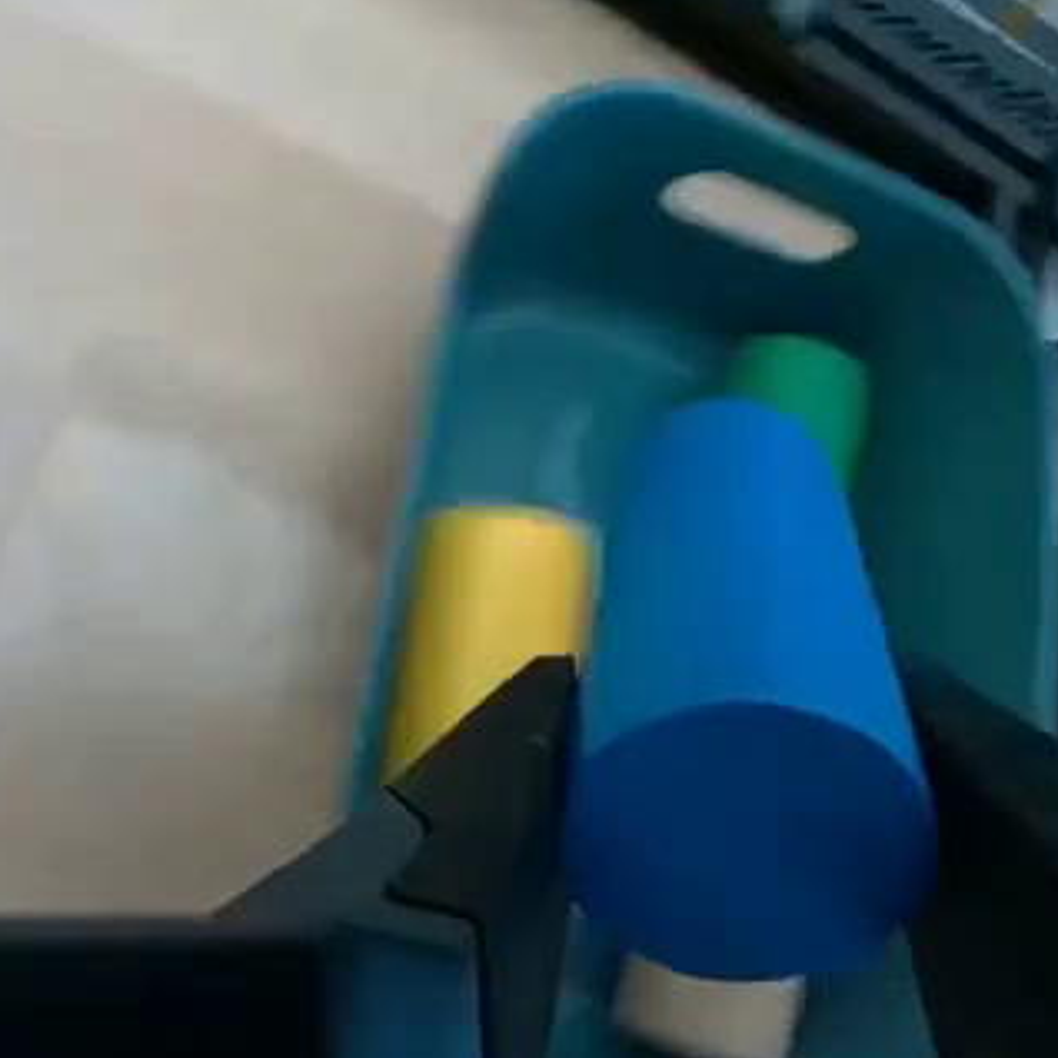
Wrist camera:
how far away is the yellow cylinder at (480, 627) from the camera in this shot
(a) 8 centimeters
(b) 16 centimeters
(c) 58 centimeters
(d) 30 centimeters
(b)
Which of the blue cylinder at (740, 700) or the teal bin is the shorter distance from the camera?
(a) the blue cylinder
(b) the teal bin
(a)
